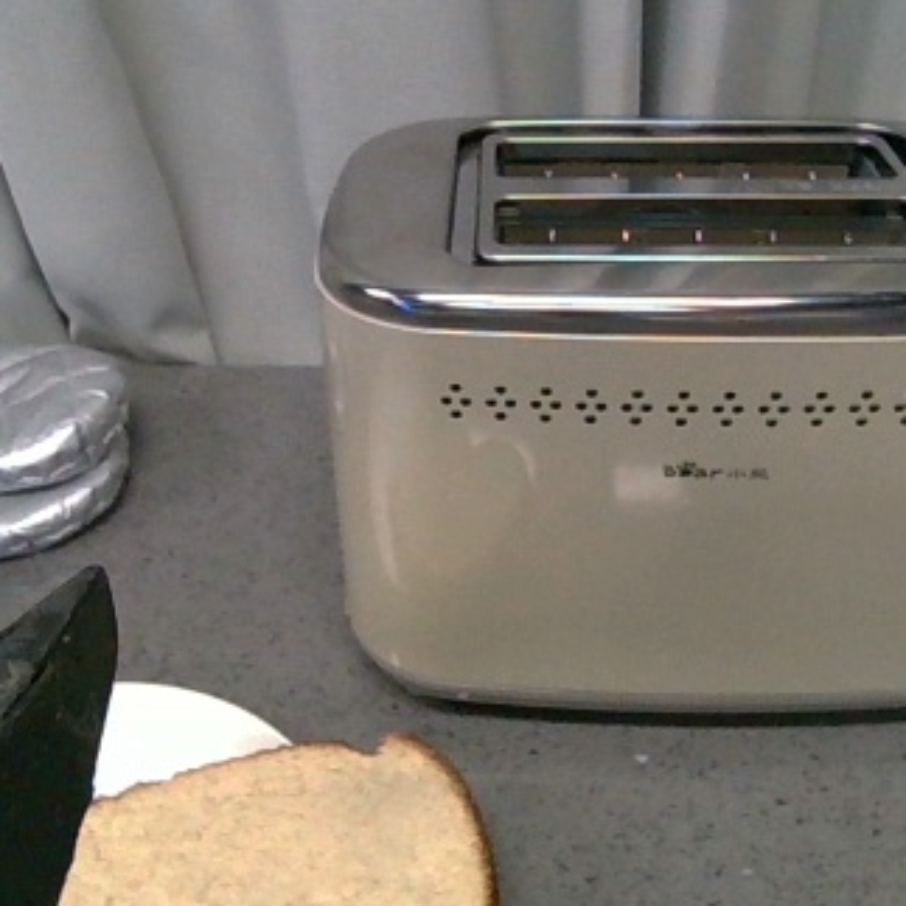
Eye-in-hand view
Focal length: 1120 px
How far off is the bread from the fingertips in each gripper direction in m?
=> left by 0.058, down by 0.234 and forward by 0.133
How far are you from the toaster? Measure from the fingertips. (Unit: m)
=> 0.238
